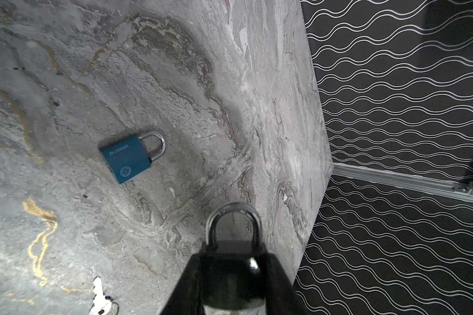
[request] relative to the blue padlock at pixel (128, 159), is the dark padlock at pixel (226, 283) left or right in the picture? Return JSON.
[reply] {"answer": "right"}
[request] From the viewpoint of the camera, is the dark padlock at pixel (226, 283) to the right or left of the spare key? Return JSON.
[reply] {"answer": "right"}
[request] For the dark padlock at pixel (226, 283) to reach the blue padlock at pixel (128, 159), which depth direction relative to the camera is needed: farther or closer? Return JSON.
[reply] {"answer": "farther"}
